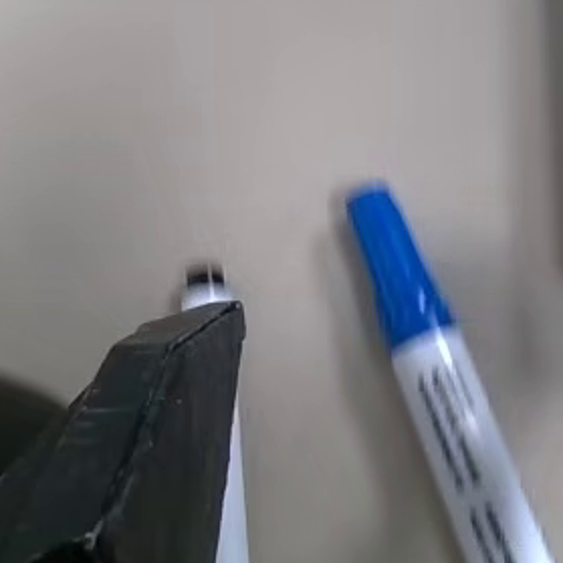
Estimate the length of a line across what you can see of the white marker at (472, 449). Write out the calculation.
Physical span ≈ 1.4 cm
Opposite edges: (430, 466), (501, 438)
Span in pixels = sqrt((501 - 430)^2 + (466 - 438)^2) = 76 px
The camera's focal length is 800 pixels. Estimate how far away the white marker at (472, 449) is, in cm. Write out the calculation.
Depth = focal length * physical span / span in pixels = 800 * 1.4 / 76 = 14.7 cm
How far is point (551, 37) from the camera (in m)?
0.17
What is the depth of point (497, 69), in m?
0.17
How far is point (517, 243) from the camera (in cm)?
15.6
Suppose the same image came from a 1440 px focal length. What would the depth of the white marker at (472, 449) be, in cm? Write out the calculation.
Depth = focal length * physical span / span in pixels = 1440 * 1.4 / 76 = 26.5 cm
